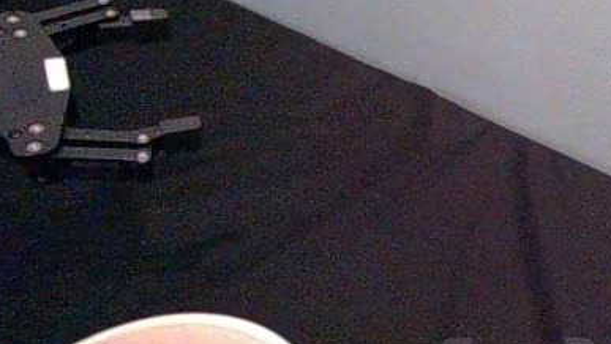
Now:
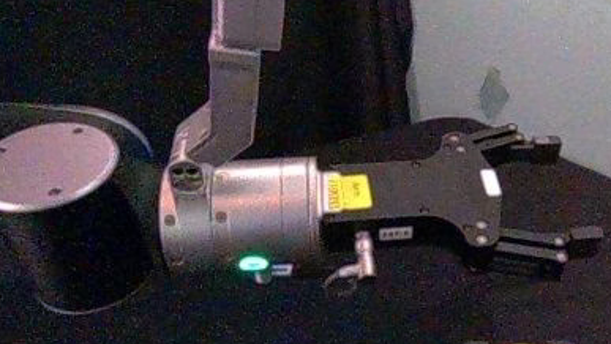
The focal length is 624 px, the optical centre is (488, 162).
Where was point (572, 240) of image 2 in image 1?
[162, 135]
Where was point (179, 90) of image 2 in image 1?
out of view
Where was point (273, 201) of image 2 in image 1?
out of view
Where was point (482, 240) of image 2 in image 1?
[34, 148]
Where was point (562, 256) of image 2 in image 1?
[145, 155]
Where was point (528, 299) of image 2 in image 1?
[192, 182]
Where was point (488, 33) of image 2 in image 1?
out of view
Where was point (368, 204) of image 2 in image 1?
out of view
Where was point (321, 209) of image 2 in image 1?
out of view
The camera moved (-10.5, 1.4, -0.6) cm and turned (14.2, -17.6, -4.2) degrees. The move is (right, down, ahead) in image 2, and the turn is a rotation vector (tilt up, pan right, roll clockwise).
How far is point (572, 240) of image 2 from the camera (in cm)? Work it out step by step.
Match in image 1: (162, 135)
Lens distortion: small
With the camera's turn undone = (162, 135) rotated by (-14.2, 17.6, 4.2) degrees = (373, 272)
Disparity in x = 373 - 572 = -199 px
Pixels from centre = 373 - 488 = -115 px
Depth = (focal length * move right - pixels from centre * move ahead) / disparity = (624 * (-10.5) - (-115) * (-0.6)) / (-199) = (-6552 - 69) / (-199) = -6621 / (-199) = 33.3 cm
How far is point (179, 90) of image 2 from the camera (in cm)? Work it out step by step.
Match in image 1: out of view, so can't triangulate
Estimated depth ~ 85.3 cm
